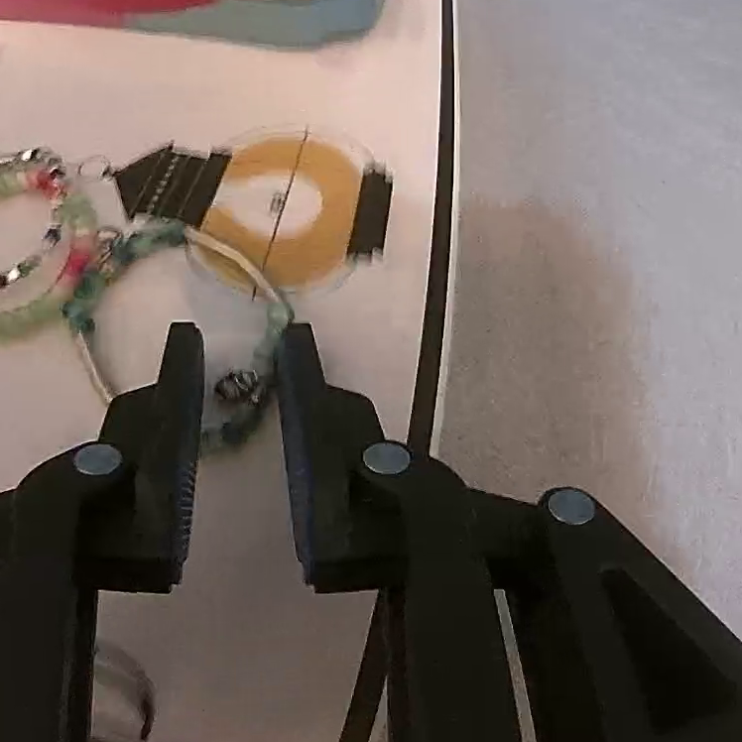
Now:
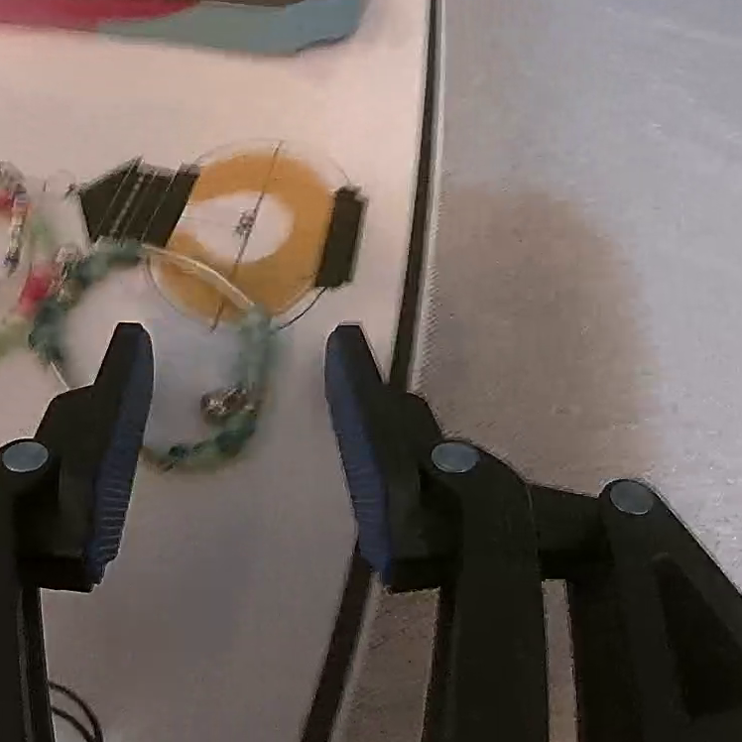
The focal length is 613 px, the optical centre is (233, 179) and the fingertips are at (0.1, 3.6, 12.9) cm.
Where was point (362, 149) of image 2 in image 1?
[387, 134]
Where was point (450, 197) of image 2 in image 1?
[466, 186]
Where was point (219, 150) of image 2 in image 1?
[249, 134]
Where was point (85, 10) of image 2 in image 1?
[111, 4]
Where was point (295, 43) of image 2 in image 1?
[318, 35]
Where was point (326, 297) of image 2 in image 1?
[359, 272]
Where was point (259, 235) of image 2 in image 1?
[291, 214]
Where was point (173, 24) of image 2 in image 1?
[197, 17]
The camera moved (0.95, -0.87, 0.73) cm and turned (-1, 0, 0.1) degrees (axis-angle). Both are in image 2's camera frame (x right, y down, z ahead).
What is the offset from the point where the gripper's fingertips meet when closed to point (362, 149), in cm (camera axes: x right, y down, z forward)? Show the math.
Match in image 1: (387, 134)
Lens distortion: small
Without the rotation = (387, 134) rotated by (1, 0, -0.1) degrees = (387, 123)
Parallax in y = 123 - 149 = -26 px
Pixels from centre = 123 - 179 = -56 px
Depth = (focal length * move down - pixels from centre * move ahead) / parallax = (613 * (-0.87) - (-56) * 0.73) / (-26) = (-533.31 - (-40.88)) / (-26) = -492.43 / (-26) = 18.9 cm
Right of the camera = (x - centre x) * depth / focal length = (362 - 233) * 18.9 / 613 = 4.0 cm
Down from the camera = (y - centre y) * depth / focal length = (149 - 179) * 18.9 / 613 = -0.9 cm
Offset = (right, down, depth) - fingertips = (4.0, -0.9, 18.9) - (0.1, 3.6, 12.9) = (3.9, -4.5, 6.0) cm
Is that point where the fingertips would close? no
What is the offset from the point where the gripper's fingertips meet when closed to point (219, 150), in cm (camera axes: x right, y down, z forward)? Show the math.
Match in image 1: (249, 134)
Lens distortion: small
Without the rotation = (249, 134) rotated by (1, 0, -0.1) degrees = (249, 123)
Parallax in x = 249 - 219 = 30 px
Pixels from centre = 249 - 233 = 16 px
Depth = (focal length * move right - pixels from centre * move ahead) / parallax = (613 * 0.95 - 16 * 0.73) / 30 = (582.35 - 11.68) / 30 = 570.67 / 30 = 19.0 cm
Right of the camera = (x - centre x) * depth / focal length = (219 - 233) * 19.0 / 613 = -0.4 cm
Down from the camera = (y - centre y) * depth / focal length = (150 - 179) * 19.0 / 613 = -0.9 cm
Offset = (right, down, depth) - fingertips = (-0.4, -0.9, 19.0) - (0.1, 3.6, 12.9) = (-0.5, -4.5, 6.1) cm
Is that point where the fingertips would close? no
